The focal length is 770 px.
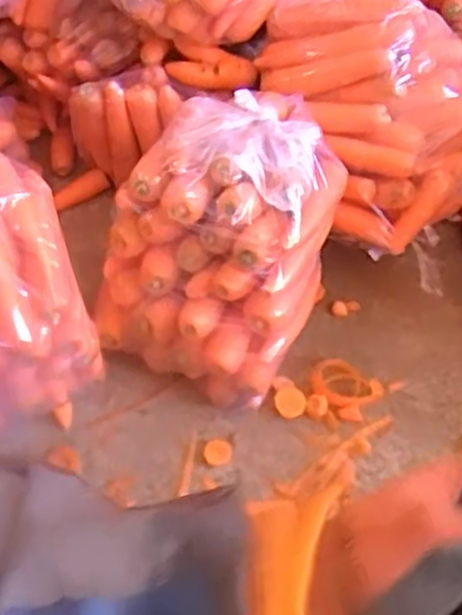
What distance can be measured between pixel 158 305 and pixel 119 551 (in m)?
0.64

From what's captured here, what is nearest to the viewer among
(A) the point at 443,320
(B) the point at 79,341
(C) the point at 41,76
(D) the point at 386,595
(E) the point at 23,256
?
(D) the point at 386,595

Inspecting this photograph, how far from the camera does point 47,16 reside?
1.12 m

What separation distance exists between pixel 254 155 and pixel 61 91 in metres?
0.51

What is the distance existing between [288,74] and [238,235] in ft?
0.92

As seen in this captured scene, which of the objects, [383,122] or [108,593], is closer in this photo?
[108,593]

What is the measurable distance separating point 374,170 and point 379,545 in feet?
2.41

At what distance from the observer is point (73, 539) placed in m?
0.32

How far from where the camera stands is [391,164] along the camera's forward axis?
3.181 feet

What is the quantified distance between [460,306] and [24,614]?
0.90m

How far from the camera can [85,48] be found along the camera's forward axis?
1.17 metres

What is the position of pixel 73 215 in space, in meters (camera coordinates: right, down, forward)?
(-0.255, -0.151, 1.234)

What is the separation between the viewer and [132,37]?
1.16m

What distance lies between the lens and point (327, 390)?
1.01 metres

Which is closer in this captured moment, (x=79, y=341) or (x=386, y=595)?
(x=386, y=595)

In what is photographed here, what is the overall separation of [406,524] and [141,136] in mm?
903

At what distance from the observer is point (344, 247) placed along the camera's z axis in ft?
3.59

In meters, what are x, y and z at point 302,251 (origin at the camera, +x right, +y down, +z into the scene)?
(0.083, -0.069, 0.907)

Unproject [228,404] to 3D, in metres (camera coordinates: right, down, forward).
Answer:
(-0.005, 0.113, 0.982)

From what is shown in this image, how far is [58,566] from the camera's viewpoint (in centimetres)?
31.1

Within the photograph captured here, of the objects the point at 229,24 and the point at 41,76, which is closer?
the point at 229,24

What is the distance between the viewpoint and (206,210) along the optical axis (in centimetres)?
85.1

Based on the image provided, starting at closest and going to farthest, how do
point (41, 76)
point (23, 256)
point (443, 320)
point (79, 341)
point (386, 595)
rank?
point (386, 595) < point (23, 256) < point (79, 341) < point (443, 320) < point (41, 76)
